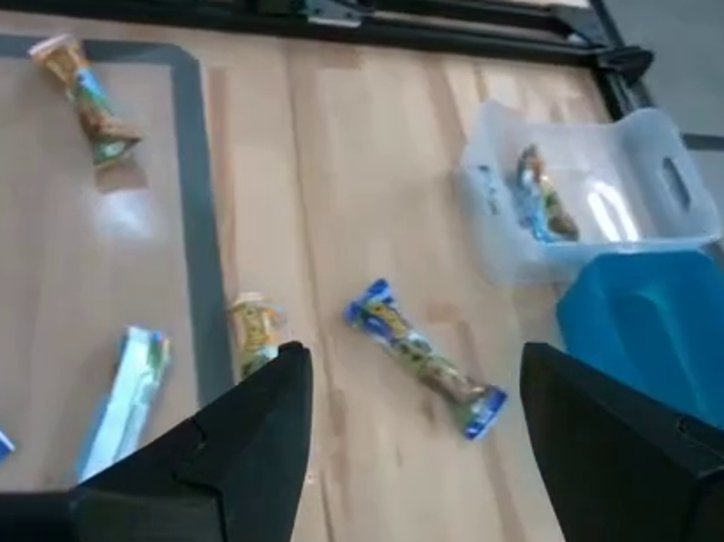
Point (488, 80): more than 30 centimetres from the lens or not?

Yes.

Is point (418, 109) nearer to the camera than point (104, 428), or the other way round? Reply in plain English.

Point (104, 428) is nearer the lens.

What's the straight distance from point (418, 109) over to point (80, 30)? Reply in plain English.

30.7 centimetres

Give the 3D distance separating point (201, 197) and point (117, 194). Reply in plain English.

6.1 centimetres or so.

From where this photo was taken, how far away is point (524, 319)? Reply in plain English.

I'd say 46.9 centimetres.

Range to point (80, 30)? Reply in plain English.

The camera is 50.0 centimetres from point (80, 30).

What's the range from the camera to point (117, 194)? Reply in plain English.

Maybe 43.5 centimetres.

